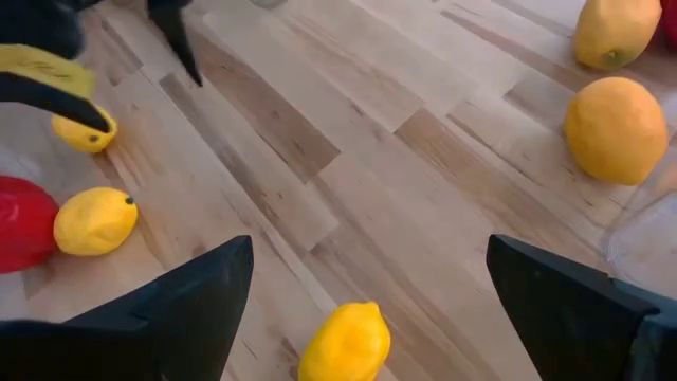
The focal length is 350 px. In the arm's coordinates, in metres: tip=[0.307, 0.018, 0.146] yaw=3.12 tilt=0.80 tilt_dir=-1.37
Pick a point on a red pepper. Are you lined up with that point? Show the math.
Red pepper: at (29, 207)
Where the gripper would land, going straight down: (406, 304)
Offset right in the picture ≈ -0.301 m
Offset up in the picture ≈ 0.074 m
Picture right, in the arm's axes = (cos(yaw), sin(yaw)) = (cos(3.12), sin(3.12)) = (-1.000, 0.022)
Picture up, in the arm's axes = (-sin(yaw), cos(yaw)) = (-0.022, -1.000)
Move = offset right × picture right + offset up × picture up = -0.301 × (-1.000, 0.022) + 0.074 × (-0.022, -1.000) = (0.299, -0.081) m
Goal = tip + move = (0.307, 0.018) + (0.299, -0.081) = (0.606, -0.063) m
Distance to move = √(0.299² + (-0.081)²) = 0.310 m
Lined up (within 0.02 m)? 0.310 ≥ 0.02, so no
